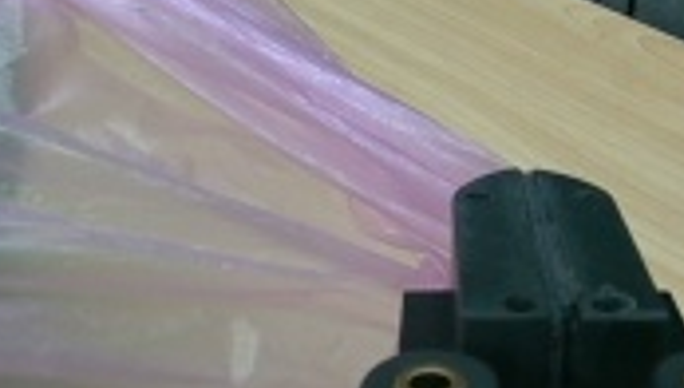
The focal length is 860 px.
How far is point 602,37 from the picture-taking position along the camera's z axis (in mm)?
441

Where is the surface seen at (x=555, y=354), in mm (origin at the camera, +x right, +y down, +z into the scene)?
(16, 12, 64)

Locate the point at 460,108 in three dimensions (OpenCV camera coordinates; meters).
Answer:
(0.058, -0.041, 0.410)

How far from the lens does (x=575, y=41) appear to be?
1.446ft

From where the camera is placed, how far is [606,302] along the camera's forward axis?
0.210 feet

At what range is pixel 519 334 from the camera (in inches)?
2.49

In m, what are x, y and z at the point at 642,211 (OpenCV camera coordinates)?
(0.128, 0.008, 0.352)

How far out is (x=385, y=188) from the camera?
0.369 ft

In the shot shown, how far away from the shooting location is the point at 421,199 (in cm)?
10.9

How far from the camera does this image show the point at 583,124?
0.393 m

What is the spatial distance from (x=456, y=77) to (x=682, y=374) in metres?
0.379

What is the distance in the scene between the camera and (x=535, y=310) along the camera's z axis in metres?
0.064

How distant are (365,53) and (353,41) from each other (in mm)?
13

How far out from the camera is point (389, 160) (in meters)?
0.112
